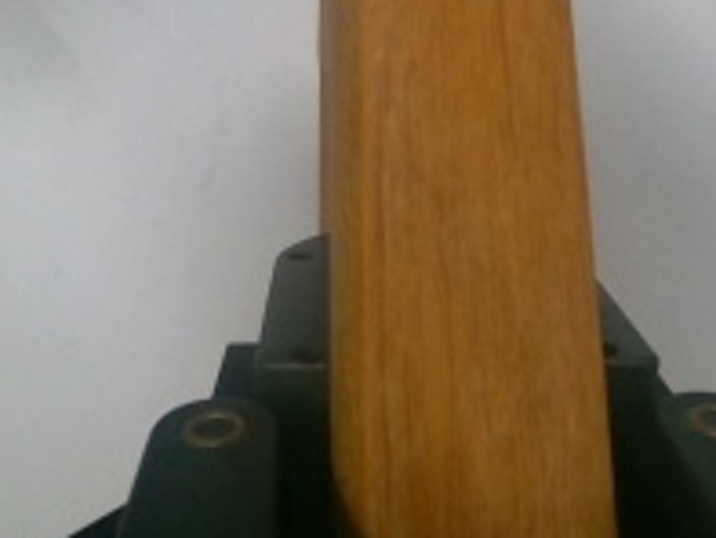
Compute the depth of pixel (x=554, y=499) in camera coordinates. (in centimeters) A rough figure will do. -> 7 centimeters
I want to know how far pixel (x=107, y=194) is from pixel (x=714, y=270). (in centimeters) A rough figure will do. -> 18 centimeters
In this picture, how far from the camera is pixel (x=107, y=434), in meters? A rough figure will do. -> 0.23 meters
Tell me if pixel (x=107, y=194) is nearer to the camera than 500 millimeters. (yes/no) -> Yes
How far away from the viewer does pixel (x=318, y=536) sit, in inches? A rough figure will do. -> 3 inches
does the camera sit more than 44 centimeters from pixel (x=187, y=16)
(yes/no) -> No
